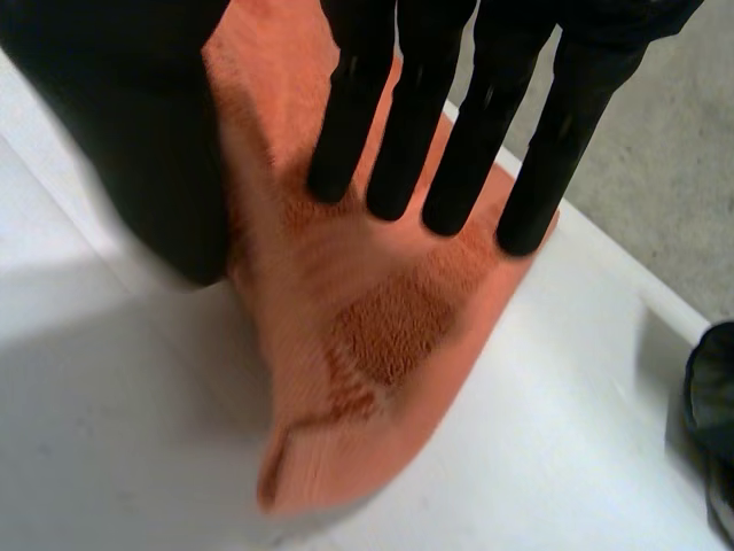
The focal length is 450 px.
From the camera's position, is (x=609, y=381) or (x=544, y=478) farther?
(x=609, y=381)

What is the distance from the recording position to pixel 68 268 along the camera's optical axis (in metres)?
0.14

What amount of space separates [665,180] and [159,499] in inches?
22.52

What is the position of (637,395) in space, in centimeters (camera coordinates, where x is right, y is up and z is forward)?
(14.3, -6.4, 23.3)

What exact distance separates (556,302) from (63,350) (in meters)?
0.24

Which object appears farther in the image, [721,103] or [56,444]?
[721,103]

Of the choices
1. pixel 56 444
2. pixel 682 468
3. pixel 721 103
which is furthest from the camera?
pixel 721 103

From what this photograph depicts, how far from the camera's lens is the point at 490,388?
0.596 ft

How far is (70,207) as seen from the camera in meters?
0.16

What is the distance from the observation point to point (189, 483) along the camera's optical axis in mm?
122

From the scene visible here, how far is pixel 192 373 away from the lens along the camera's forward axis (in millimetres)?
139

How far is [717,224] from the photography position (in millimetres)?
487

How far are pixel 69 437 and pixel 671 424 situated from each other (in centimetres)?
26.3

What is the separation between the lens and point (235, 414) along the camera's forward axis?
138 millimetres

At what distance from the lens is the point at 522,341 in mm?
212

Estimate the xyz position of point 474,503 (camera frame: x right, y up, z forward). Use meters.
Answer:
(0.036, -0.075, 0.146)

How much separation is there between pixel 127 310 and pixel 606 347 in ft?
0.80
